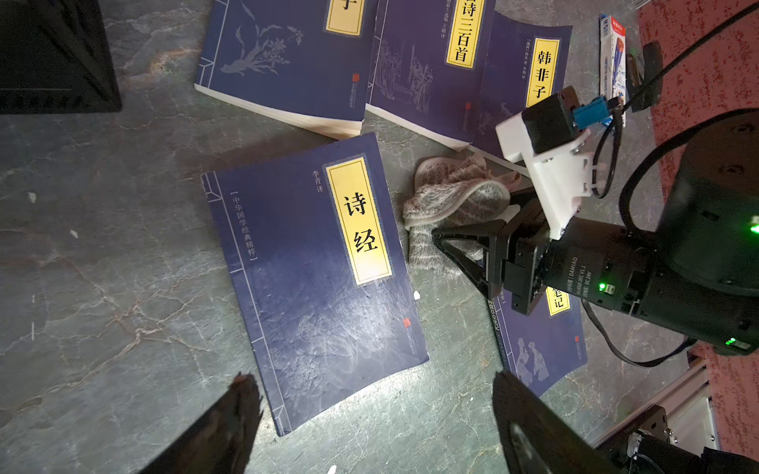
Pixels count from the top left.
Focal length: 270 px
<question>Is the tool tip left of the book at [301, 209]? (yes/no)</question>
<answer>no</answer>
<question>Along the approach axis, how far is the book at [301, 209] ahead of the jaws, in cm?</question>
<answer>12.8</answer>
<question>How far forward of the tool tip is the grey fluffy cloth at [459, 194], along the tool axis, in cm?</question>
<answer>19.0</answer>
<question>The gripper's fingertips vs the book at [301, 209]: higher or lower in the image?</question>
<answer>lower</answer>
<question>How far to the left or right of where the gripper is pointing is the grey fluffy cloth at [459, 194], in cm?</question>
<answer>8.3 to the right</answer>
